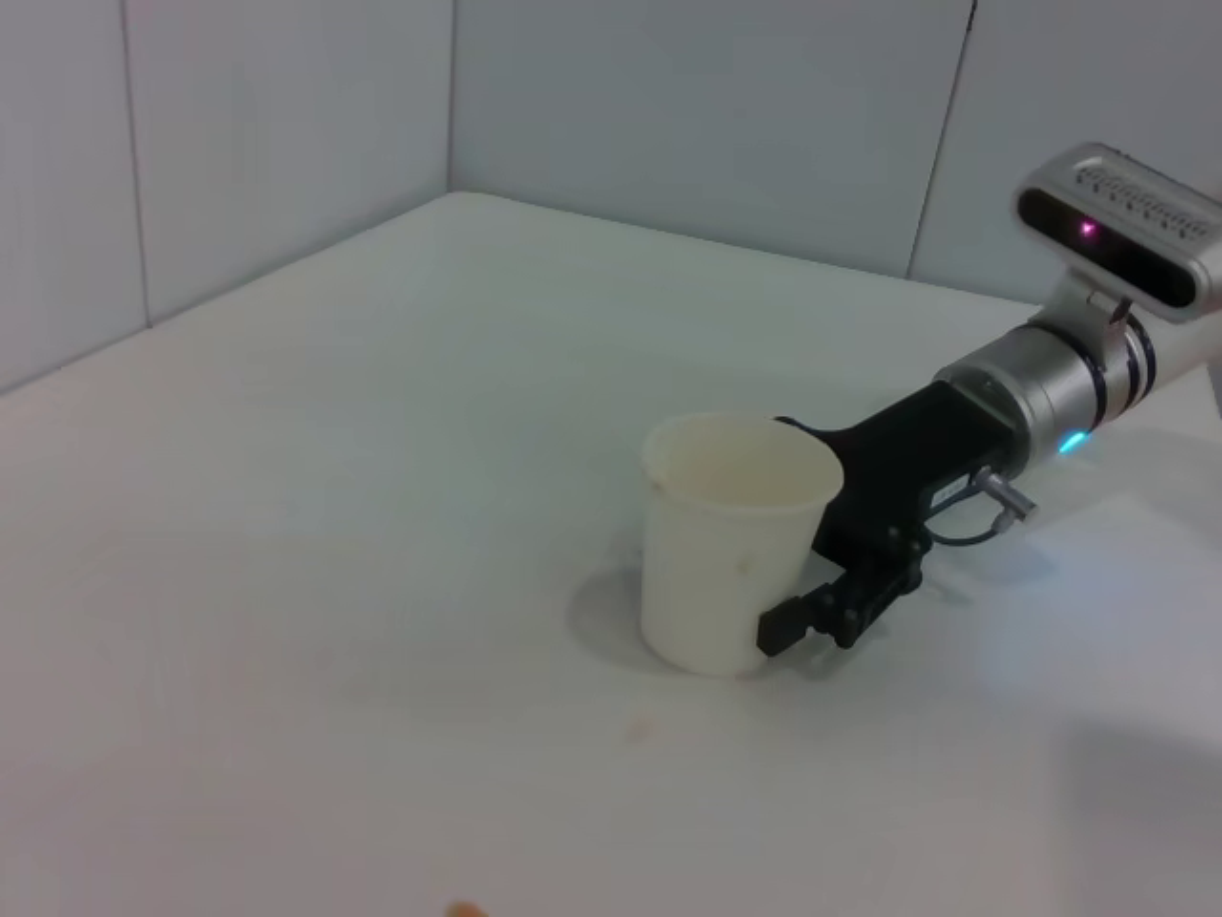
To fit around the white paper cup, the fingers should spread 0.060 meters.
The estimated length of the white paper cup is 0.098 meters.
